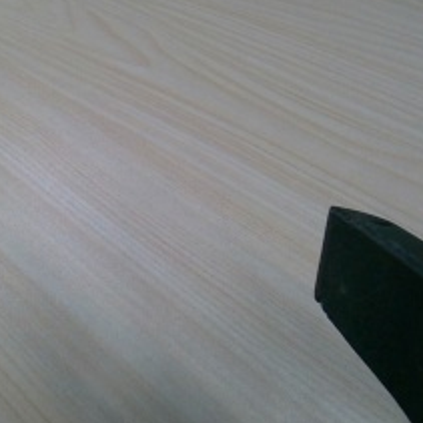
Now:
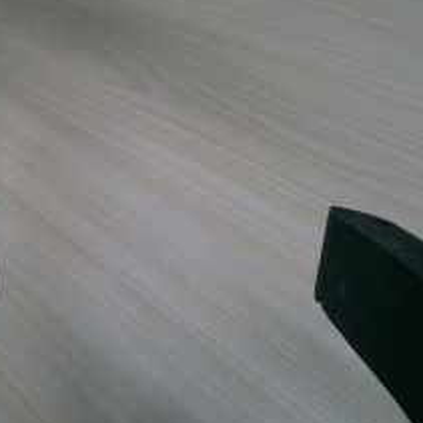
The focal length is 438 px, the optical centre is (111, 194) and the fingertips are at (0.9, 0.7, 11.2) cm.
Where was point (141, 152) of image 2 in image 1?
[143, 129]
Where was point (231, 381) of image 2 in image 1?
[238, 370]
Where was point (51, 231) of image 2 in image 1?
[48, 212]
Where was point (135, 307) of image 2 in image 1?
[136, 292]
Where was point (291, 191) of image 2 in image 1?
[300, 170]
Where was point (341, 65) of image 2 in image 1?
[353, 38]
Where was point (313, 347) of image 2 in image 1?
[324, 334]
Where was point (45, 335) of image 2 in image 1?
[42, 322]
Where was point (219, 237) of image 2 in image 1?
[225, 218]
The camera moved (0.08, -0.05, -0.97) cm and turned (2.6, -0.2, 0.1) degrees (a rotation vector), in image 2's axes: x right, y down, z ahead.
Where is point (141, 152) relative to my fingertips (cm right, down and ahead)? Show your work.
In image 1: (143, 129)
Lens distortion: small
Corrected for the turn = (143, 129) rotated by (-2.6, 0.2, -0.1) degrees = (144, 149)
Shift in x = 144 − 141 = 3 px, too small to triangulate
Depth by eye ≈ 21.7 cm
Right of the camera = (x − centre x) × depth / focal length = (141 − 111) × 21.7 / 438 = 1.5 cm
Down from the camera = (y − centre y) × depth / focal length = (152 − 194) × 21.7 / 438 = -2.1 cm
Offset = (right, down, depth) − fingertips = (1.5, -2.1, 21.7) − (0.9, 0.7, 11.2) = (0.6, -2.8, 10.5) cm
Between the fingers? no
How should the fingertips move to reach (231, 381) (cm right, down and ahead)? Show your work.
In image 1: (238, 370)
Lens distortion: small
Corrected for the turn = (238, 370) rotated by (-2.6, 0.2, -0.1) degrees = (243, 393)
Shift in x = 243 − 231 = 12 px
Pixels from centre = 243 − 111 = 132 px
Depth = (focal length × move right − pixels from centre × move ahead) / shift = (438 × 0.08 − 132 × (-0.97)) / 12 = (35.04 − (-128.04)) / 12 = 163.08 / 12 = 13.6 cm
Right of the camera = (x − centre x) × depth / focal length = (231 − 111) × 13.6 / 438 = 3.7 cm
Down from the camera = (y − centre y) × depth / focal length = (381 − 194) × 13.6 / 438 = 5.8 cm
Offset = (right, down, depth) − fingertips = (3.7, 5.8, 13.6) − (0.9, 0.7, 11.2) = (2.8, 5.1, 2.4) cm
Between the fingers? no
